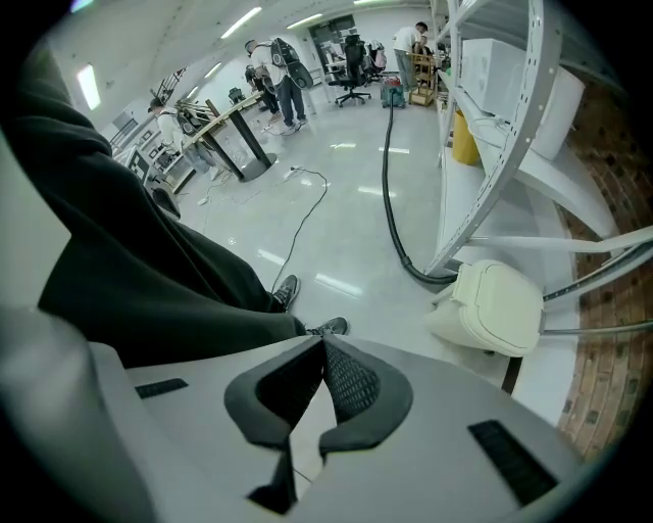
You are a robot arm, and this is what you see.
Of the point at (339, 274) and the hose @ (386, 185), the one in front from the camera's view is the point at (339, 274).
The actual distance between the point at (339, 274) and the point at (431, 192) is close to 32.9 in.
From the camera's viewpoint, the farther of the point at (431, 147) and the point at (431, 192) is the point at (431, 147).
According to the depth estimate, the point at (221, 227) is 53.7 in from the camera.
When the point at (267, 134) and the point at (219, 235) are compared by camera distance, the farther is the point at (267, 134).
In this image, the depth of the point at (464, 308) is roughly 11.4 in.
